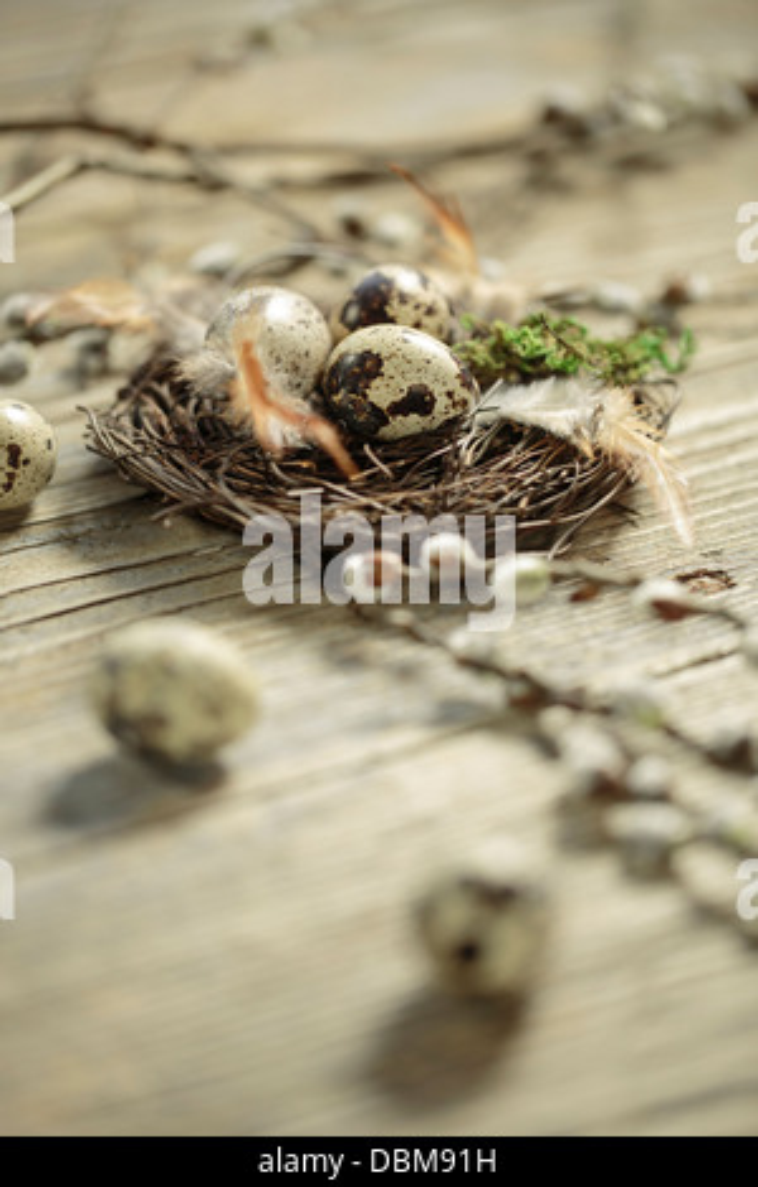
From the viewpoint of this photo, the speckled quail egg at (173,690) is 331 mm away.
From the viewpoint of this photo, the egg in nest at (395,385) is 397 mm away.
From the viewpoint of this photo, the brown feather at (281,412) is 398 mm away.
From the viewpoint of this photo, the moss clump is 419 mm away.
From the viewpoint of this photo, the feather in nest at (597,435) is 400 mm away.
From the viewpoint of this photo, the bird nest at (382,486) is 393 mm away.
The estimated distance from the speckled quail egg at (173,690) to the bird nest at (382,486) is 82 mm.
